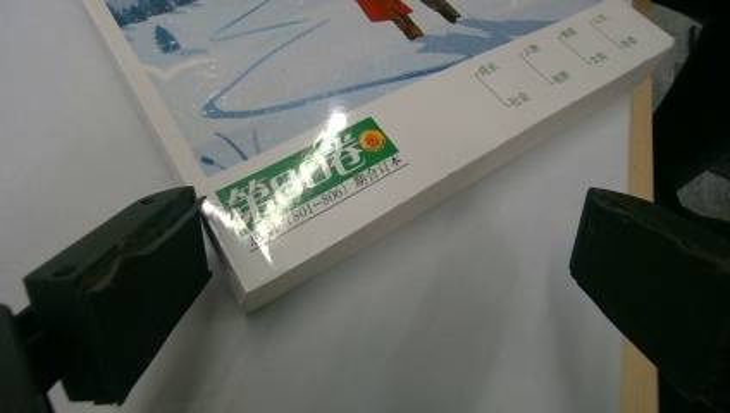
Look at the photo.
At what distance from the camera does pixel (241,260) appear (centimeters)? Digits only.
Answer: 8.1
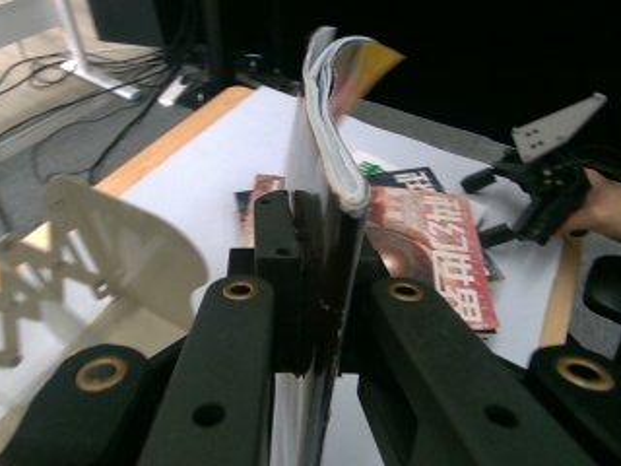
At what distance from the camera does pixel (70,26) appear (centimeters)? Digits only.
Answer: 177.2
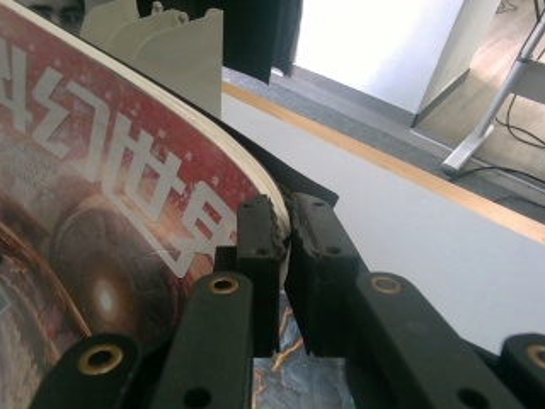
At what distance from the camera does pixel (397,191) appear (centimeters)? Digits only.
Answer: 46.5
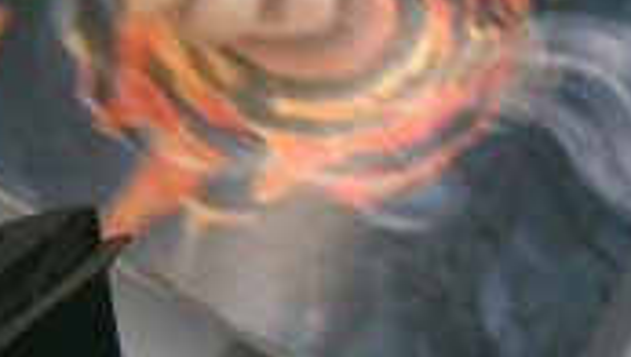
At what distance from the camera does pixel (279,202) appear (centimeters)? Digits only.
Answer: 11.4
